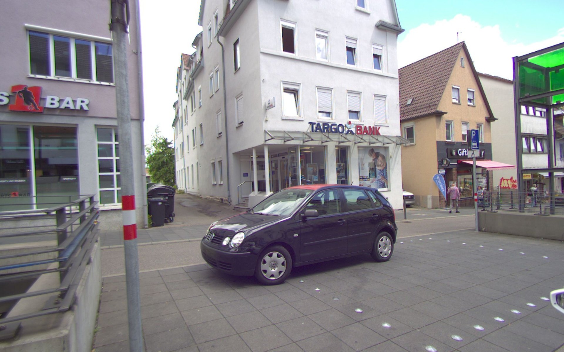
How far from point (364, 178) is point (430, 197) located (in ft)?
22.3

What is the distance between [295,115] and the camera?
46.0ft

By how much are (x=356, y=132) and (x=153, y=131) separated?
65.9 m

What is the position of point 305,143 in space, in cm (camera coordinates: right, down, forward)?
(109, -169, 1449)

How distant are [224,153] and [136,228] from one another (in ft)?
27.2

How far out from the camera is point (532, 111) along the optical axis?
1196 inches

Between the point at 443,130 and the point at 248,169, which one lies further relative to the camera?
the point at 443,130

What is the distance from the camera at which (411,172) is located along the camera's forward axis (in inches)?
843

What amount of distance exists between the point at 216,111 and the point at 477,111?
2003cm

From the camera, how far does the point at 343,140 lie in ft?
51.1

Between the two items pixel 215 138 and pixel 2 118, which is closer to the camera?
pixel 2 118

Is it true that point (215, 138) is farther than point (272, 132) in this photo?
Yes

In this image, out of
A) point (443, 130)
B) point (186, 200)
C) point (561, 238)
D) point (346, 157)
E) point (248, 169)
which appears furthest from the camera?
point (443, 130)

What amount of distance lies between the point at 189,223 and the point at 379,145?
11.7 metres

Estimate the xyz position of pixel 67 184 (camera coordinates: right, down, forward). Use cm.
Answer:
(-731, 21, 976)

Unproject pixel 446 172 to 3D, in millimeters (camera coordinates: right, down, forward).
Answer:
(11788, -419, 20940)

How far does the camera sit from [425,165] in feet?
67.0

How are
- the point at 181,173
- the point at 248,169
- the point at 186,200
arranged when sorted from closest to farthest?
the point at 248,169 → the point at 186,200 → the point at 181,173

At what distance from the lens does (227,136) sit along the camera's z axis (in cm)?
1708

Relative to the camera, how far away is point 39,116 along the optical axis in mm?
9244

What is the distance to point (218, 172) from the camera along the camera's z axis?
62.9 feet

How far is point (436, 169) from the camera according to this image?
1982 cm

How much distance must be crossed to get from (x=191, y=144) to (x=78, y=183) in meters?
18.3
